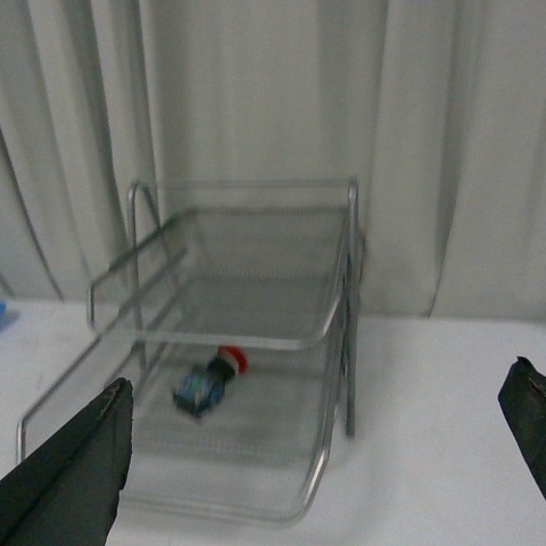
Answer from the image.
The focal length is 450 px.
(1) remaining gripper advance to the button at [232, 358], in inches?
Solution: Roughly 11.3in ahead of the tips.
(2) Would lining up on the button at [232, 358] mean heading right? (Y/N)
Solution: N
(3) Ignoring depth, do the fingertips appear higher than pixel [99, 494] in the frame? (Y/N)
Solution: Y.
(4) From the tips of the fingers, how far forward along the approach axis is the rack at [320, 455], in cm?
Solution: Approx. 15.1cm.
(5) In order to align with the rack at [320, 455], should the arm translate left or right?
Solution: Right, I think.
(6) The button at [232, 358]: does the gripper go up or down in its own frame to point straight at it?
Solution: Move the gripper down.
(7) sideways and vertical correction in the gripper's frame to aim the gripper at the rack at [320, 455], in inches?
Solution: It's 1.3in right and 8.5in down.
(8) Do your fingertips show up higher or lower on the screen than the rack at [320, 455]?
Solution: In the photo, the fingertips appear higher than the rack at [320, 455].
